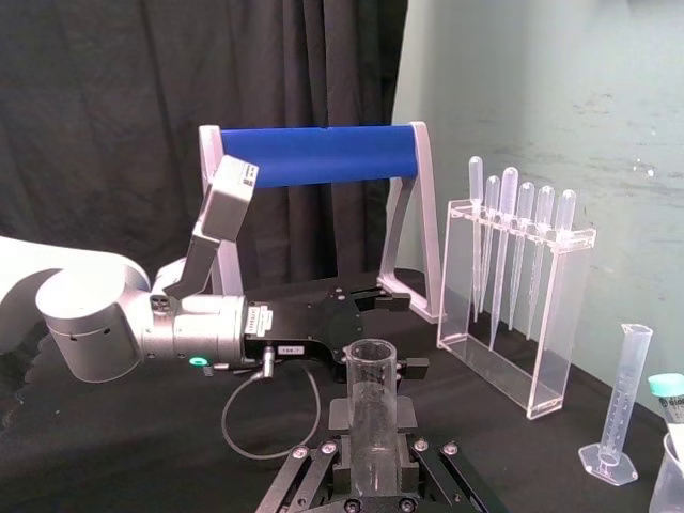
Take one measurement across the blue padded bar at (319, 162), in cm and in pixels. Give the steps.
Actual size ≈ 6.9 cm
Edges: (318, 128), (321, 183)
Size in the image = √((321 − 318)² + (183 − 128)²) = 55 px
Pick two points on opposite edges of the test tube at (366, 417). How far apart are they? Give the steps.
Actual size ≈ 1.6 cm
Edges: (350, 418), (396, 416)
Size in the image = √((396 − 350)² + (418 − 416)²) = 46 px
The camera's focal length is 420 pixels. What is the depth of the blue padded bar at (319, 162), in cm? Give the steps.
Depth = focal length × actual size ÷ size in the image = 420 × 6.9 ÷ 55 = 52.7 cm
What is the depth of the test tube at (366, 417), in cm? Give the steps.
Depth = focal length × actual size ÷ size in the image = 420 × 1.6 ÷ 46 = 14.6 cm
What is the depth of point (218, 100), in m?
1.082
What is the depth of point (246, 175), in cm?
26.2
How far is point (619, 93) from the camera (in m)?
0.691
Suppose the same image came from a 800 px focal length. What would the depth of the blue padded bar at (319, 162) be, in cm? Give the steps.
Depth = focal length × actual size ÷ size in the image = 800 × 6.9 ÷ 55 = 100.4 cm
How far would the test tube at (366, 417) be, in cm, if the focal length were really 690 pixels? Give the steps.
Depth = focal length × actual size ÷ size in the image = 690 × 1.6 ÷ 46 = 24.0 cm
